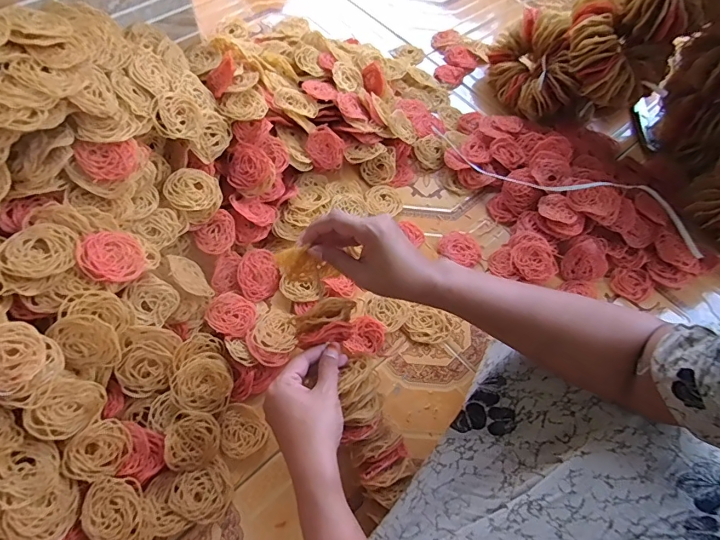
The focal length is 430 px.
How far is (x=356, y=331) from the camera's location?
1.849 feet

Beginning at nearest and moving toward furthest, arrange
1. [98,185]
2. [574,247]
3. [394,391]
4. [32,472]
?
[32,472] → [98,185] → [394,391] → [574,247]

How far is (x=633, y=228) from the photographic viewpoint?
647 mm

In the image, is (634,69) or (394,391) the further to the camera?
(634,69)

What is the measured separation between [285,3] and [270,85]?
45.7 cm

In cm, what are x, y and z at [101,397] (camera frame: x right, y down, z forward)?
(-26.1, 12.9, 43.6)

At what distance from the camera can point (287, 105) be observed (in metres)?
0.64

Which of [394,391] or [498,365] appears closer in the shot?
[498,365]

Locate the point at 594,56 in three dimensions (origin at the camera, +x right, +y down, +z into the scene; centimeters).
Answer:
(35.1, -32.0, 64.6)

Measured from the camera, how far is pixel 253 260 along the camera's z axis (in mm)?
581

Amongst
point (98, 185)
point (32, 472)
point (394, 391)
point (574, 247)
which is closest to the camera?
point (32, 472)

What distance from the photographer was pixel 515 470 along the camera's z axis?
419mm

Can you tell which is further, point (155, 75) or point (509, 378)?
point (155, 75)

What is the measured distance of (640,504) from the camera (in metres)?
0.37

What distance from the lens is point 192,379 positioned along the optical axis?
0.48 metres

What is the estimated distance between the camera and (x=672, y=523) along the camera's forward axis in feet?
1.18

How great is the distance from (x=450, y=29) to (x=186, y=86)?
584 millimetres

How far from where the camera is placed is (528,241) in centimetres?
61.7

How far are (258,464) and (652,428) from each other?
1.318 ft

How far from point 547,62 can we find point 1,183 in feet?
2.56

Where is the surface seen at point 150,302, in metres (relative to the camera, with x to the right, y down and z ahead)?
(-0.237, 0.037, 0.490)

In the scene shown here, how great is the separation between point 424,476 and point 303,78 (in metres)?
0.60

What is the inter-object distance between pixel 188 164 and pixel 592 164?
610 millimetres
